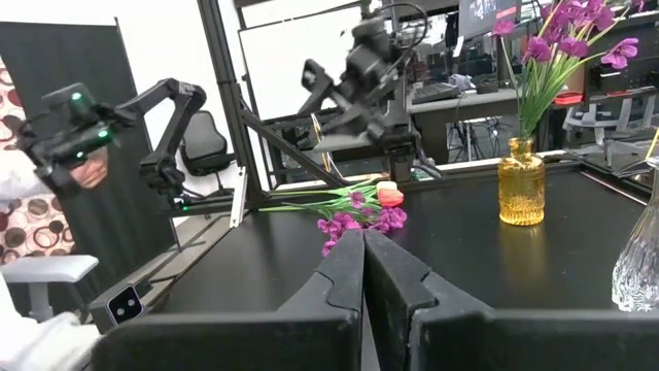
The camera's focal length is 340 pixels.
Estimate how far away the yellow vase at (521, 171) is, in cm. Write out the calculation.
Real size ≈ 13.2 cm
Endpoints: (521, 139), (521, 225)
Apparent size = 225 − 139 = 86 px
Depth = focal length × real size ÷ apparent size = 340 × 13.2 ÷ 86 = 52.2 cm
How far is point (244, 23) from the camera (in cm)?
341.0
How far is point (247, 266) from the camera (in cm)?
54.8
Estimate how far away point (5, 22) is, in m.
1.75
